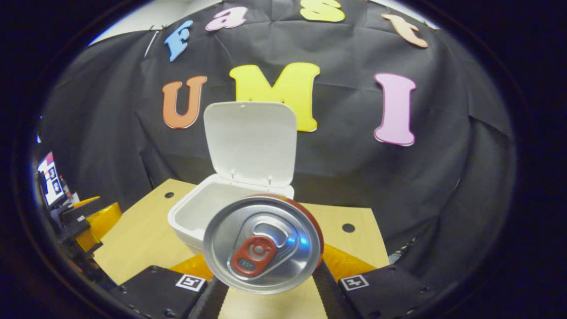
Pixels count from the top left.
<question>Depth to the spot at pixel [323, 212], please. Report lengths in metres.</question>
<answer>Roughly 0.642 metres.</answer>
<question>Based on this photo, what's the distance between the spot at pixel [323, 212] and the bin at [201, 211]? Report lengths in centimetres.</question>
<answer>Estimated: 51.0 centimetres.</answer>
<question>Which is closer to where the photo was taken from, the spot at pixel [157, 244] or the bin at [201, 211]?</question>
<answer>Pretty sure it's the bin at [201, 211].</answer>
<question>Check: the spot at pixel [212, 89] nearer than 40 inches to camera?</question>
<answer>Yes</answer>
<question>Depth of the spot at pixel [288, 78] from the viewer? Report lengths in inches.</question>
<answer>I'd say 20.5 inches.</answer>
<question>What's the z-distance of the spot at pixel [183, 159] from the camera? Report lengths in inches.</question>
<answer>Estimated at 28.6 inches.</answer>
